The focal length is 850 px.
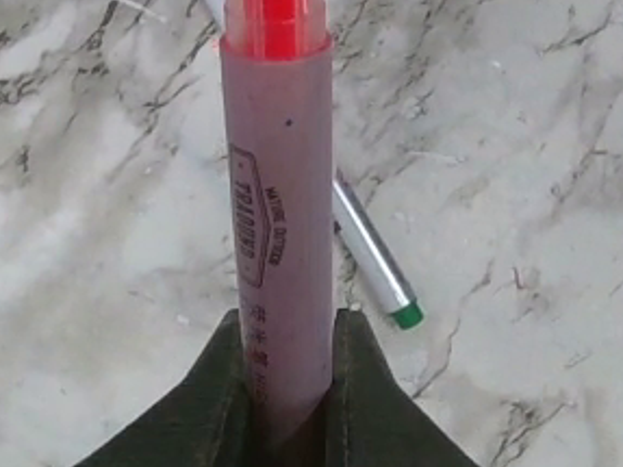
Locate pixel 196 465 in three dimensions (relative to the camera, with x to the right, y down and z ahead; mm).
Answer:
(-11, 22, 83)

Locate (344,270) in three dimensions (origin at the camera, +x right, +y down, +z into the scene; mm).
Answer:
(11, 12, 273)

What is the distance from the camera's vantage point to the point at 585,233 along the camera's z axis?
0.29 meters

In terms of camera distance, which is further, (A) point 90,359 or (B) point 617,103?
(B) point 617,103

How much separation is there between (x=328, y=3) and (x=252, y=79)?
7.73 inches

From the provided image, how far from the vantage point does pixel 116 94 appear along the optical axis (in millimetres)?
259

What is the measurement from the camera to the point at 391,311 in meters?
0.27

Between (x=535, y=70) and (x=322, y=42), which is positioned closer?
(x=322, y=42)

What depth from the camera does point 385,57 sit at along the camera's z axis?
273mm

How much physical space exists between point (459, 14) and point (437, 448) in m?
0.21

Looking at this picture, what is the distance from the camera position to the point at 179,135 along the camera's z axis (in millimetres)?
262

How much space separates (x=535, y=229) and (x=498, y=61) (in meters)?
0.06

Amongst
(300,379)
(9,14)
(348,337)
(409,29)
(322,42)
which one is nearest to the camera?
(322,42)

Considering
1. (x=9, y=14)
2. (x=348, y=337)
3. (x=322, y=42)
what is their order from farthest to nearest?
(x=9, y=14), (x=348, y=337), (x=322, y=42)

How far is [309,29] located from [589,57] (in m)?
0.23

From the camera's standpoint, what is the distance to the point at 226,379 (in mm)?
110

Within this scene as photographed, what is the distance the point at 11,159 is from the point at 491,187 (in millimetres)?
151

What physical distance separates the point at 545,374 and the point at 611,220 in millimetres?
57

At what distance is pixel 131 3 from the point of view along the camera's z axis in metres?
0.26

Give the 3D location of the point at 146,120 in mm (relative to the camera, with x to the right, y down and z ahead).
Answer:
(-50, -34, 260)

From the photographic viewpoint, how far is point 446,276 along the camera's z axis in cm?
27.9

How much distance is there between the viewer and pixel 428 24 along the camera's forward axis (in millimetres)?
275

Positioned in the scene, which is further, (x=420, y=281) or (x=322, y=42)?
(x=420, y=281)
